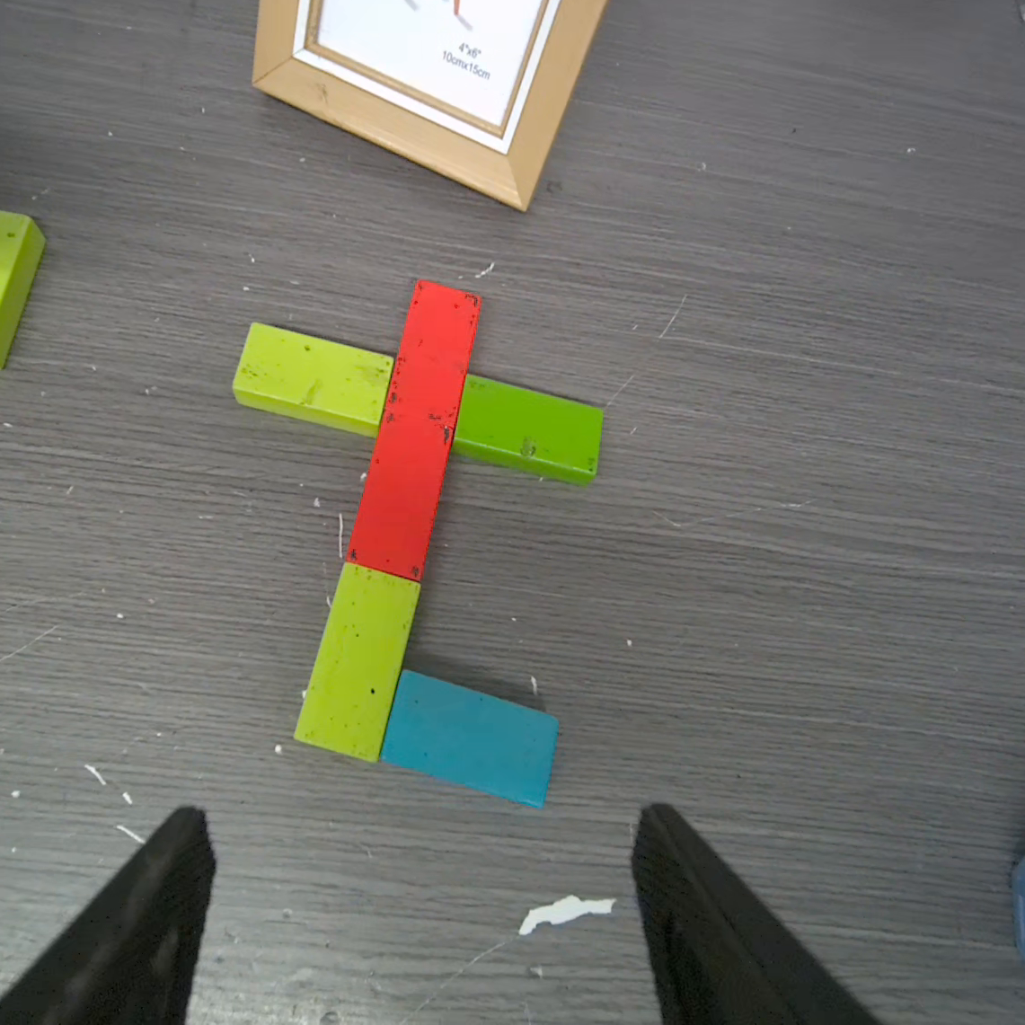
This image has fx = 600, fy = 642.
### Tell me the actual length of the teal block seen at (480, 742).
I'd put the teal block seen at (480, 742) at 5.7cm.

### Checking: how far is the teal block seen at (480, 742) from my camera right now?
20.6cm.

